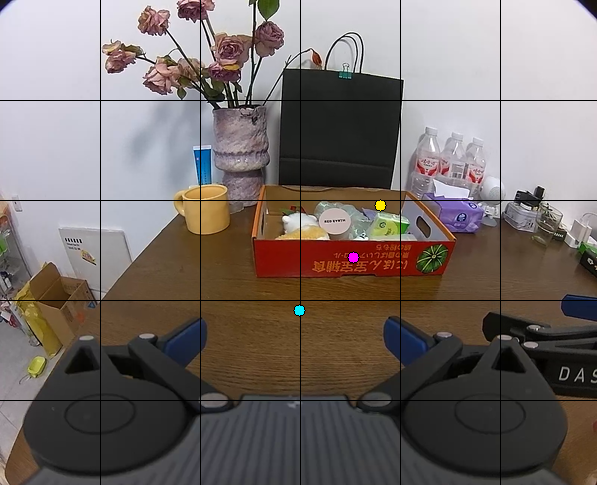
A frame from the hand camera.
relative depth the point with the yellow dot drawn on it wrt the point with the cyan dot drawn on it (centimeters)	23.5
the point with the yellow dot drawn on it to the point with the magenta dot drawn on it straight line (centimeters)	24.8
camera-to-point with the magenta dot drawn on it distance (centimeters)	41.1
